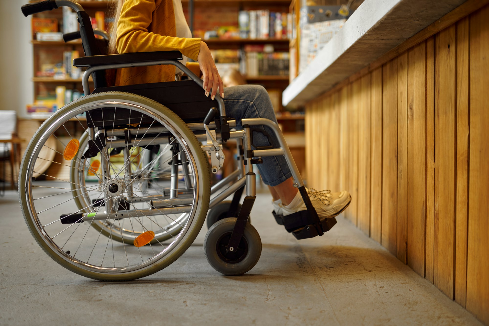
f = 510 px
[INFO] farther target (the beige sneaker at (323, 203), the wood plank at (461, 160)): beige sneaker
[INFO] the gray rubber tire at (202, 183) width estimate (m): 0.59
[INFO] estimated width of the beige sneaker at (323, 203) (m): 0.09
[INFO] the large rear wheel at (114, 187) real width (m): 0.63
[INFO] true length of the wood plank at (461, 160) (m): 0.80
